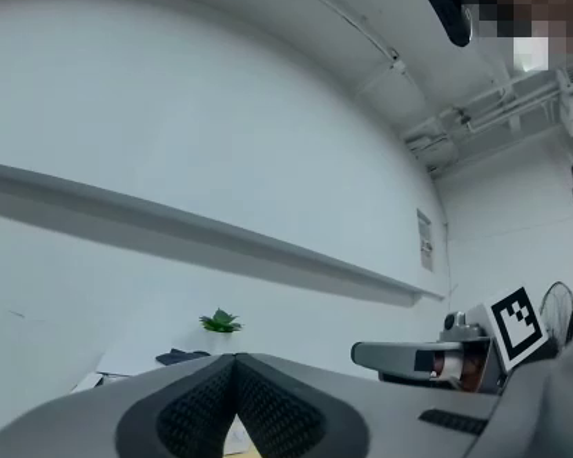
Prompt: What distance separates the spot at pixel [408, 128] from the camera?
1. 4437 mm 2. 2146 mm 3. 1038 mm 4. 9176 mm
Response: 2. 2146 mm

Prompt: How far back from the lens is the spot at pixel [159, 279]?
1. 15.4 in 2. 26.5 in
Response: 2. 26.5 in

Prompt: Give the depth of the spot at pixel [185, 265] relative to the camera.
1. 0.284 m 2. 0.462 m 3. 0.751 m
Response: 3. 0.751 m

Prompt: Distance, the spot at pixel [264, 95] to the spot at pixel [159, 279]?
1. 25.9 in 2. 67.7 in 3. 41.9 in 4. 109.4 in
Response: 3. 41.9 in

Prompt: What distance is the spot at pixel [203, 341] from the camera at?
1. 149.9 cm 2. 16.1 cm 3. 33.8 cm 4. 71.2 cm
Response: 4. 71.2 cm

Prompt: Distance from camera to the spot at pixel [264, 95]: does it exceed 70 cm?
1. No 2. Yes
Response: 2. Yes

